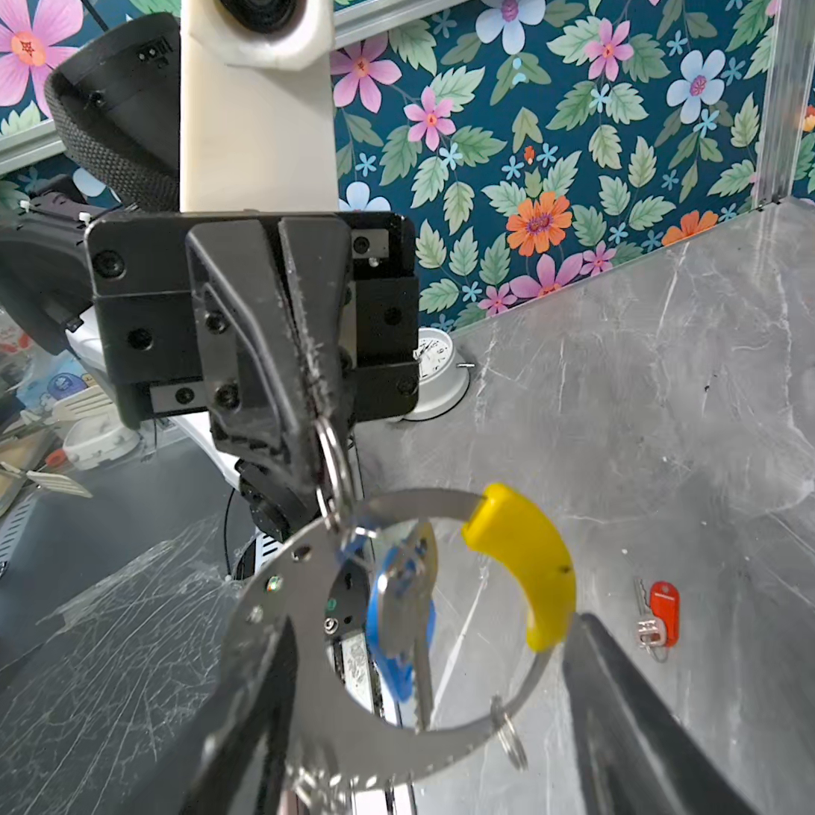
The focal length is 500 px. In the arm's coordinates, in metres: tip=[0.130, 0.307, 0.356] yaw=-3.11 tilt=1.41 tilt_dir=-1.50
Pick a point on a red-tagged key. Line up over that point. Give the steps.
Red-tagged key: pixel (663, 610)
Going straight down, the gripper lands: below the picture
Error right in the picture ≈ 0.106 m
Error up in the picture ≈ 0.158 m
Picture right, in the arm's axes = (cos(yaw), sin(yaw)) = (cos(-3.11), sin(-3.11)) = (-1.000, -0.032)
Picture up, in the arm's axes = (-sin(yaw), cos(yaw)) = (0.032, -1.000)
Move = error right * picture right + error up * picture up = 0.106 * (-1.000, -0.032) + 0.158 * (0.032, -1.000) = (-0.101, -0.161) m
Goal = tip + move = (0.130, 0.307) + (-0.101, -0.161) = (0.029, 0.146) m
Length of the move = sqrt((-0.101)^2 + (-0.161)^2) = 0.190 m
Lined up to begin with (within 0.02 m)? 0.190 >= 0.02, so no
